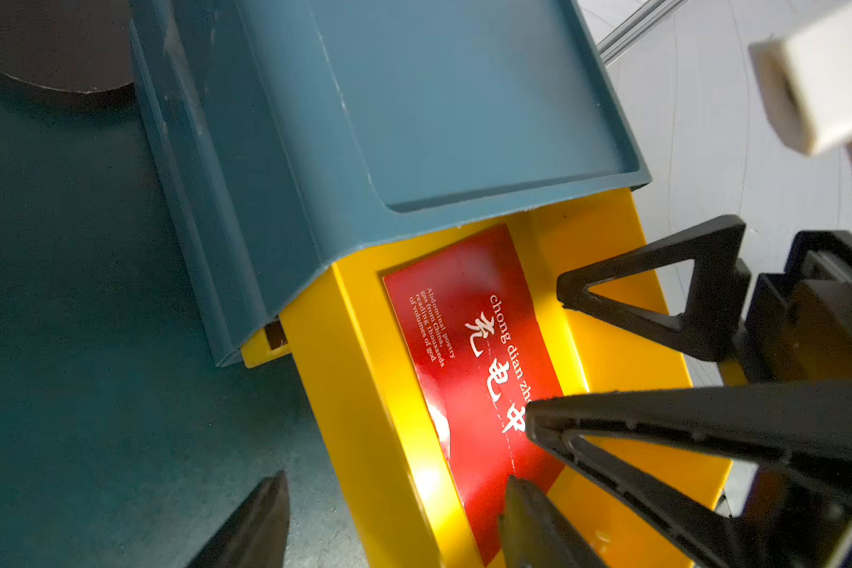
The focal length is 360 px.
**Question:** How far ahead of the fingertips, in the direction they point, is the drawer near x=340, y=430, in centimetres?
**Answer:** Approximately 2.4 cm.

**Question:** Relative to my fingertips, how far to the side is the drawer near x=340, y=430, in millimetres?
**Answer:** 19 mm to the left, more or less.

